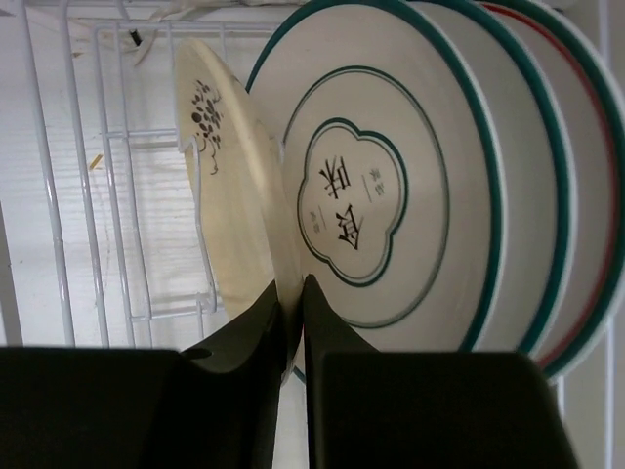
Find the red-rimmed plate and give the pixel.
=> column 586, row 206
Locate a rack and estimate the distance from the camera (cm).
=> column 84, row 195, 24.3 centimeters
